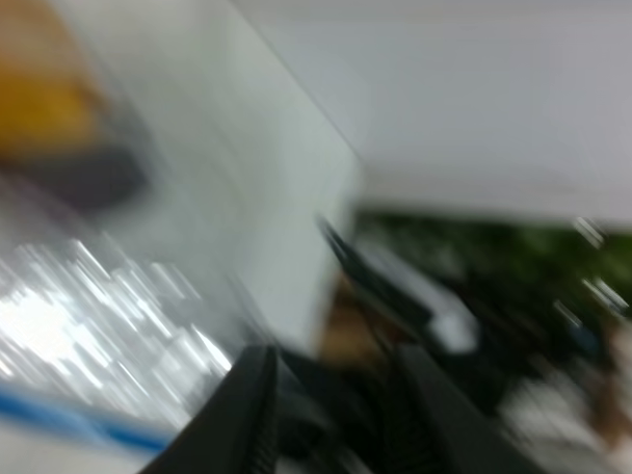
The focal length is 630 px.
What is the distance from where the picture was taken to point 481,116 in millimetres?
520

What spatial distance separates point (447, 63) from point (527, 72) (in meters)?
0.06

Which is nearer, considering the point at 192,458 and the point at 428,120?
the point at 192,458

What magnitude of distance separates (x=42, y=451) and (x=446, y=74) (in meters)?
0.36

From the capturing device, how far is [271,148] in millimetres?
386

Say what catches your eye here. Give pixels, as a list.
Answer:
- bag (72, 296)

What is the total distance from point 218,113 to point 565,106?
29.5 centimetres

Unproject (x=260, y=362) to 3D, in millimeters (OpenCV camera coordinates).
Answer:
(-10, 22, 110)

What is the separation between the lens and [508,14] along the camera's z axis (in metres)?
0.39

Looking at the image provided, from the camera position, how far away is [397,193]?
27.57 inches

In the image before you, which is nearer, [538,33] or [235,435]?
[235,435]

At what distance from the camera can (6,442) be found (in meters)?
0.22

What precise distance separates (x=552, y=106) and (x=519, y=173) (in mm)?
136

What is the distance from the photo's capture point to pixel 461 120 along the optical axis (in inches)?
20.76

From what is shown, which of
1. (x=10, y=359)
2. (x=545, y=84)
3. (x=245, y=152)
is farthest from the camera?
(x=545, y=84)

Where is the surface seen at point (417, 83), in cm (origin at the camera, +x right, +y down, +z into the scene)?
(7.7, -11.6, 47.8)

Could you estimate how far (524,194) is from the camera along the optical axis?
669 mm

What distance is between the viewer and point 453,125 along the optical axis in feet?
1.77
